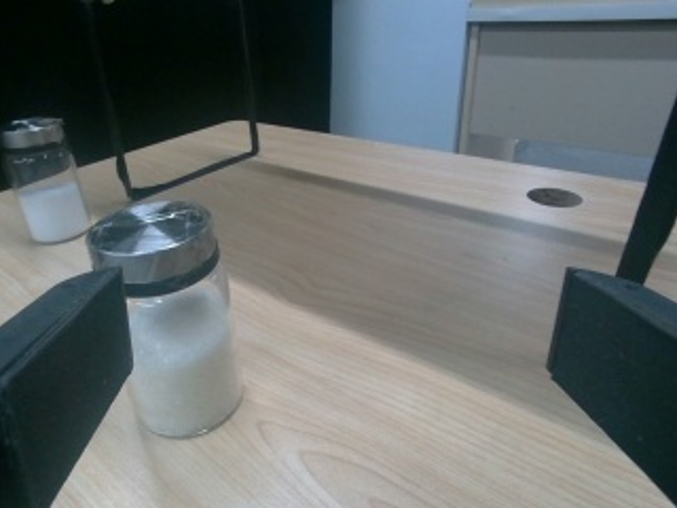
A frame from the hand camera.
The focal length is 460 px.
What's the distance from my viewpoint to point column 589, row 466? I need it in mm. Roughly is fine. 236mm
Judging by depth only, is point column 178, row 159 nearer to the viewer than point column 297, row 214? no
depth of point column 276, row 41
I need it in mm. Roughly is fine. 1295mm
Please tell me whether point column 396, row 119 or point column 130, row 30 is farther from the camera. point column 396, row 119
